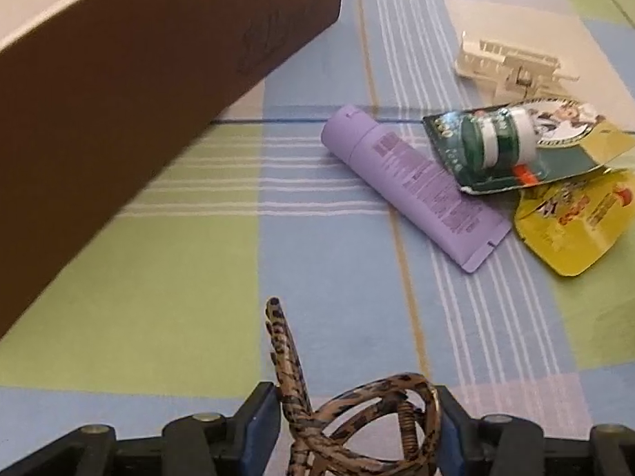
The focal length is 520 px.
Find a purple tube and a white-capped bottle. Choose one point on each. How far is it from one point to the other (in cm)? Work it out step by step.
Purple tube: at (414, 183), depth ≈ 25.5 cm
White-capped bottle: at (504, 145), depth ≈ 25.0 cm
Gap in the image plane ≈ 5.1 cm
Depth gap = 25.5 − 25.0 = 0.5 cm
Total distance = √(gap in the image plane² + depth gap²) = √(5.1² + 0.5²) = 5.1 cm
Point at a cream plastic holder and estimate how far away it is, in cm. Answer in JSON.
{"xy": [511, 63], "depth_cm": 30.9}
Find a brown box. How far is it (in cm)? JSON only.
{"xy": [90, 107], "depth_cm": 19.2}
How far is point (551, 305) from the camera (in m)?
0.244
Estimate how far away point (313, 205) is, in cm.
26.3
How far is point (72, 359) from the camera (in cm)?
19.9
